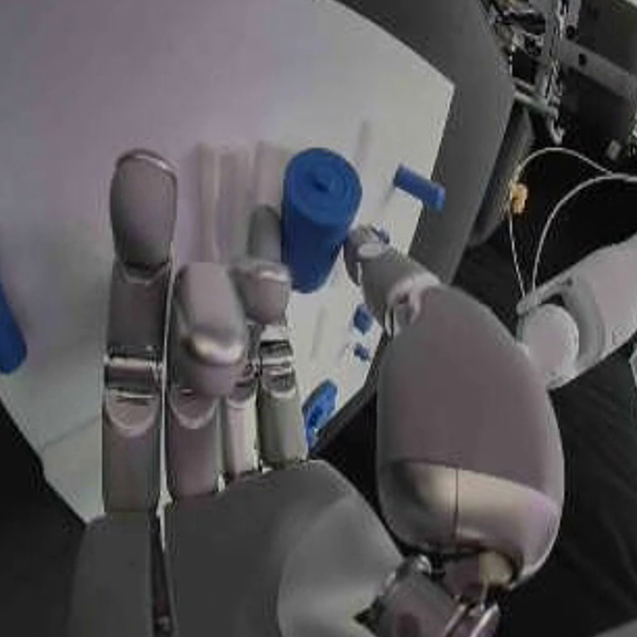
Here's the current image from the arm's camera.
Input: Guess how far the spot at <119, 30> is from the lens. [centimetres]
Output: 5.9
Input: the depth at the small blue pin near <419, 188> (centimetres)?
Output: 20.5
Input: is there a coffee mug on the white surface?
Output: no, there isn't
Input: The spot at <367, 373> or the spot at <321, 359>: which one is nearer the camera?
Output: spot at <321, 359>
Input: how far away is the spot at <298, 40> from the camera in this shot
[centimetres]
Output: 10.8
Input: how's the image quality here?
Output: it's a bit soft and grainy, with dim lighting and dark areas around the edges.
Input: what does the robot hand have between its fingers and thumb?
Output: a blue cylinder
